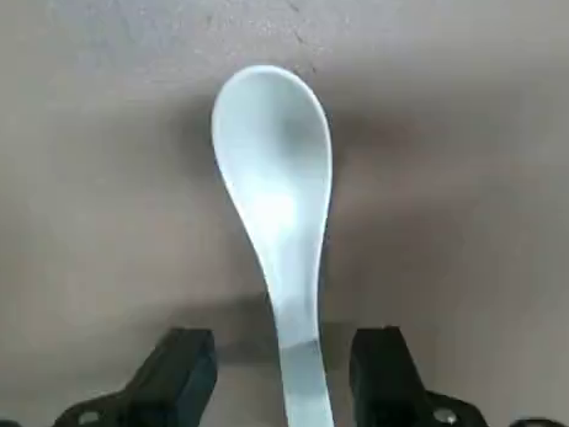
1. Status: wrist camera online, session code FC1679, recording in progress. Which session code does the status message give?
The session code is FC1679.
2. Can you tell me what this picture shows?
A white spoon with a smooth, solid bowl lies on a plain greyish-brown surface, with two black gripper fingers at the bottom of the view.
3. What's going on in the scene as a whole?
A smooth white spoon rests on a plain greyish-brown surface, with its bowl pointing up the picture and its handle running out of the bottom edge. Two dark gripper fingers sit apart on either side of the handle. Soft shadows fall across the surface, and a few small dark marks show near the top.
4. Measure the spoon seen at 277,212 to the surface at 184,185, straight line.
36 mm
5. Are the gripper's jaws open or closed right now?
They are open.
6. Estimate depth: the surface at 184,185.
165 mm
